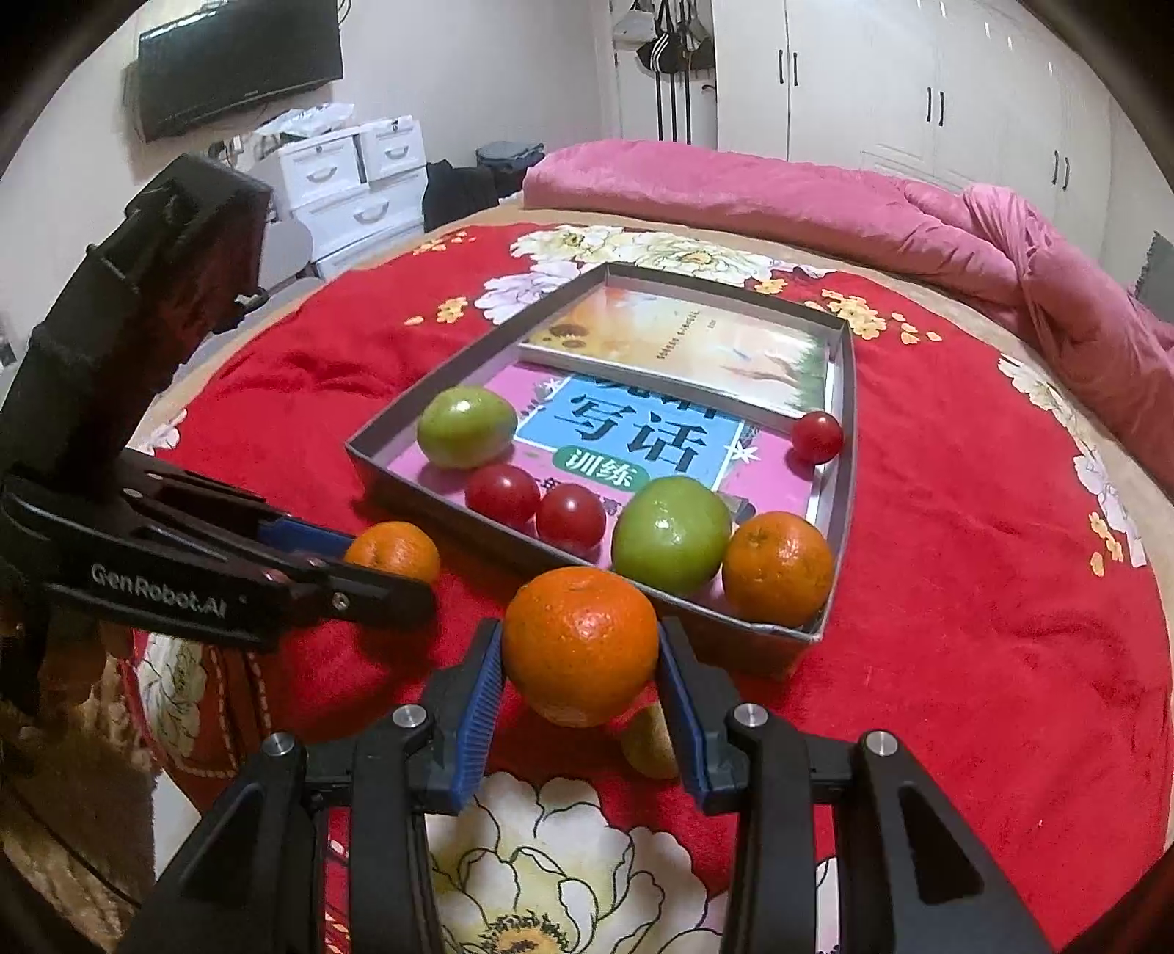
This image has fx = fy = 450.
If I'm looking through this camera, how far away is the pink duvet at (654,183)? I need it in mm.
615 mm
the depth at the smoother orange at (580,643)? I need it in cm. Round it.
10 cm
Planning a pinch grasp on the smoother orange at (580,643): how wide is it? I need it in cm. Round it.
4 cm
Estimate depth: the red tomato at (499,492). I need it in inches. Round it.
7 in
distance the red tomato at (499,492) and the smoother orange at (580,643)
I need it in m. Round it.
0.10 m
